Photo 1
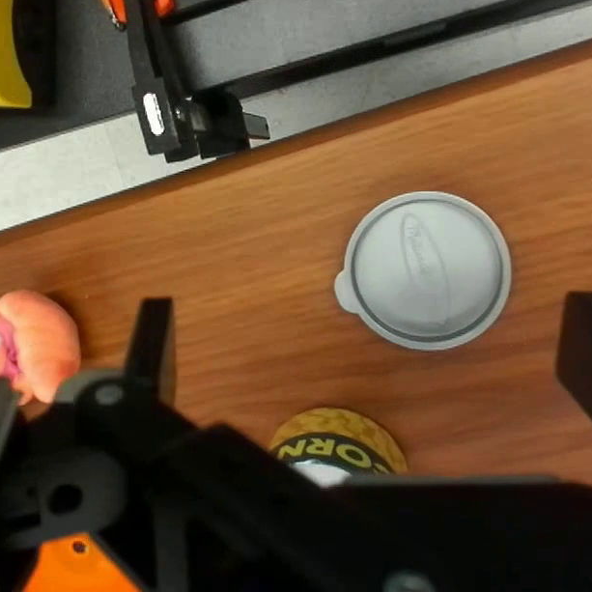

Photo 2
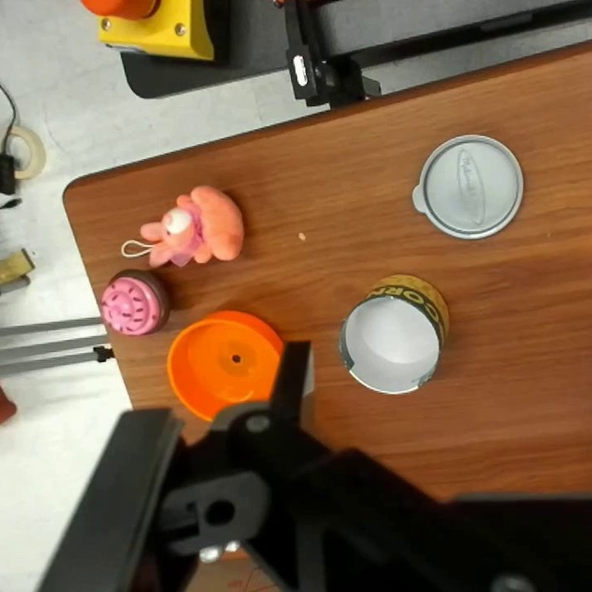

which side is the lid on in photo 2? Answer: right
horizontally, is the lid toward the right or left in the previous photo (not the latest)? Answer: right
